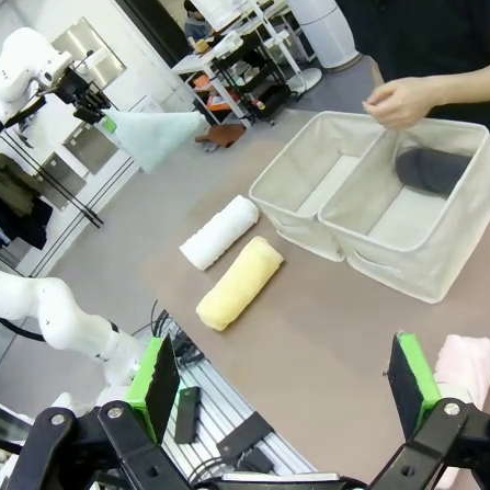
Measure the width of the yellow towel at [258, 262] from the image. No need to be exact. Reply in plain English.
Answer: The physical width of the yellow towel at [258, 262] comes out to 8 centimetres.
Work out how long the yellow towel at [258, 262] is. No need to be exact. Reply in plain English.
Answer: At its longest, the yellow towel at [258, 262] measures roughly 21 centimetres.
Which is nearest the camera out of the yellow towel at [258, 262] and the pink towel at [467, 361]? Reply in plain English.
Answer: Measured from the camera, the closer of the yellow towel at [258, 262] and the pink towel at [467, 361] is the pink towel.
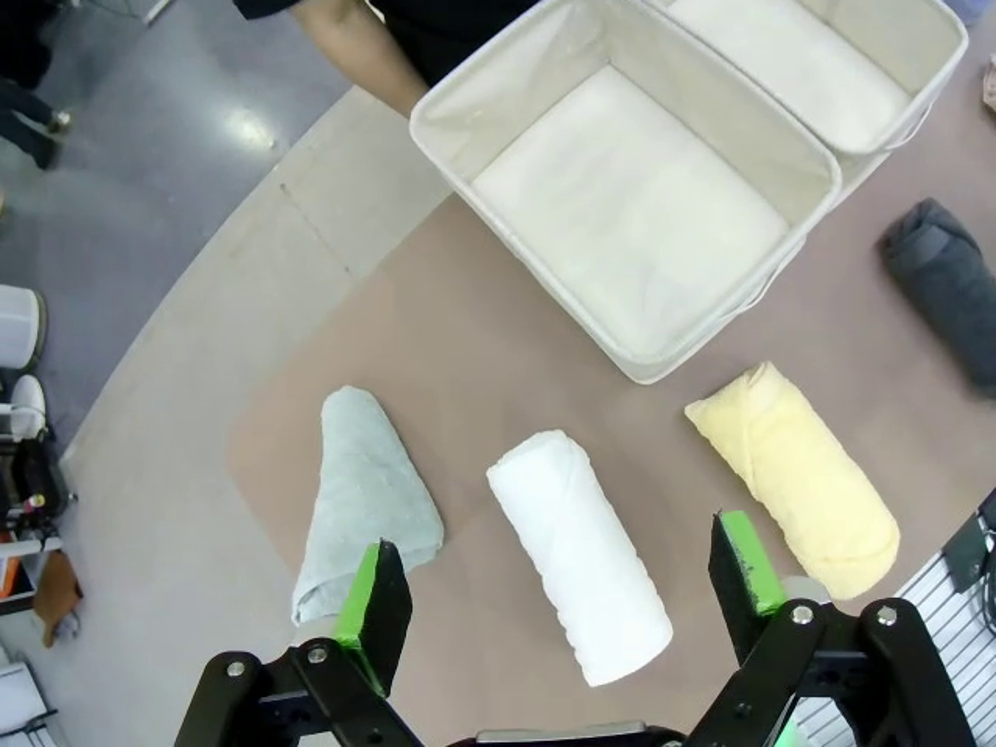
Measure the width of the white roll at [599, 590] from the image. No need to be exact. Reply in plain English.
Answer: The physical width of the white roll at [599, 590] comes out to 8 centimetres.
